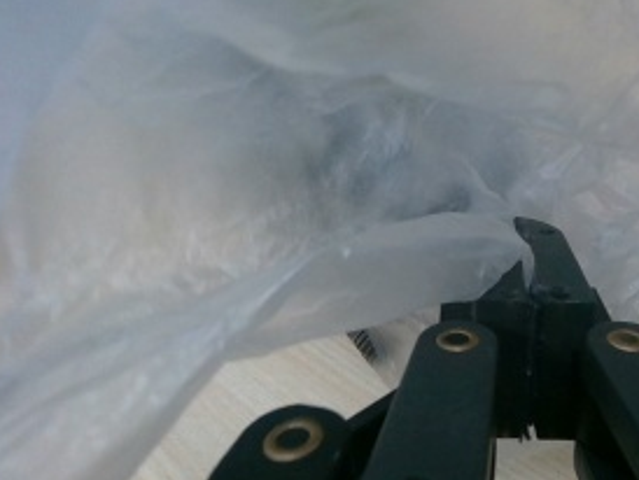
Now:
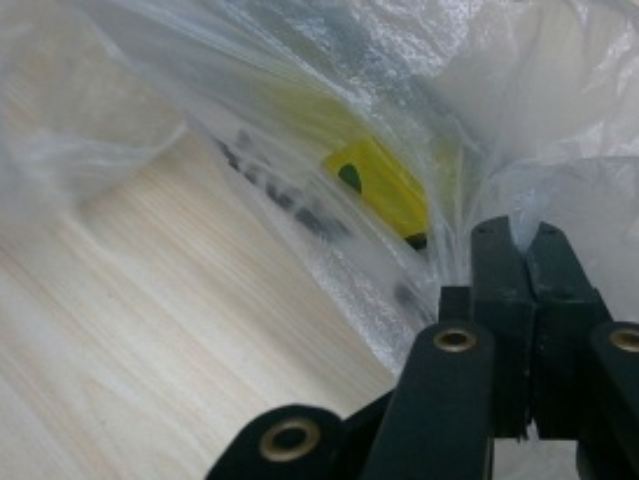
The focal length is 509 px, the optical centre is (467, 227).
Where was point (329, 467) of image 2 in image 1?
on the gripper
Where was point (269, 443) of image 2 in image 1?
on the gripper
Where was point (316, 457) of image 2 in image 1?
on the gripper
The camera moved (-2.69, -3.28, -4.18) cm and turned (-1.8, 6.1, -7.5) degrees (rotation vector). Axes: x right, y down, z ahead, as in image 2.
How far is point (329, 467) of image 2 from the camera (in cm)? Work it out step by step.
Match in image 1: it moves with the camera, so can't triangulate
Estimated depth ≈ 5.3 cm
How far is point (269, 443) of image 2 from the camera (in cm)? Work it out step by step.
Match in image 1: it moves with the camera, so can't triangulate
Estimated depth ≈ 5.6 cm
